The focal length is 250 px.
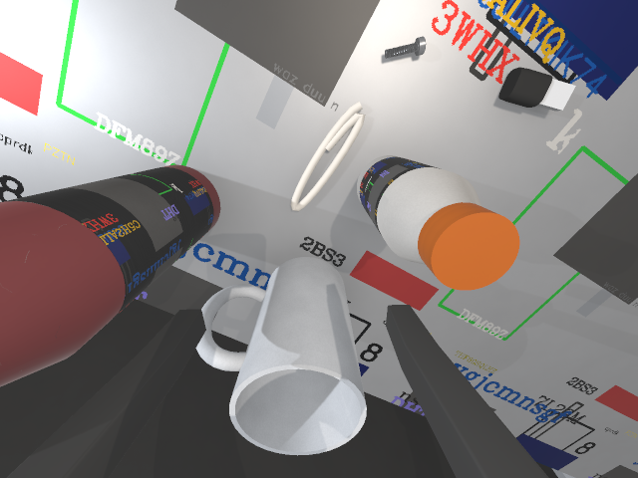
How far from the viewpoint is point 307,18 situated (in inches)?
6.27

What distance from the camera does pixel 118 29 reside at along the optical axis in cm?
16.0

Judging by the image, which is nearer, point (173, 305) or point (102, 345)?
point (173, 305)

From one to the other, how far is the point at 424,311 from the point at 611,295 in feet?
0.58

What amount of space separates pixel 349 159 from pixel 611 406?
43.3cm

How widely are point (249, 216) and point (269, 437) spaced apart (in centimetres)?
15.0

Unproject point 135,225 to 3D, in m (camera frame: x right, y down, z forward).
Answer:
(-0.081, -0.006, 0.113)

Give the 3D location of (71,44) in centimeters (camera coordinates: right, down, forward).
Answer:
(-15.9, -12.5, 16.3)

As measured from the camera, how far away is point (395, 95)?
17.6cm

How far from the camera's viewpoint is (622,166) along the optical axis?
7.71 inches

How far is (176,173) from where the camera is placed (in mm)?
170

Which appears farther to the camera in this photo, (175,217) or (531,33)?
(531,33)

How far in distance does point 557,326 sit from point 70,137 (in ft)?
1.50

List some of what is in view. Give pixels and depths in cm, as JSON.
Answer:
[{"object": "mug", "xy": [293, 341], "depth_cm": 13.3}, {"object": "bolt", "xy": [407, 49], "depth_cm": 16.0}, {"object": "plug", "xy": [535, 90], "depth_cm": 16.3}, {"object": "bottle", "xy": [438, 222], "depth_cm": 9.0}]

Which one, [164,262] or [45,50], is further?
[45,50]

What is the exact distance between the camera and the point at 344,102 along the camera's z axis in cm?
17.7

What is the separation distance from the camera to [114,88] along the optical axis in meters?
0.17

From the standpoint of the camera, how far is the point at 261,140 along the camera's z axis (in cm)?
18.6
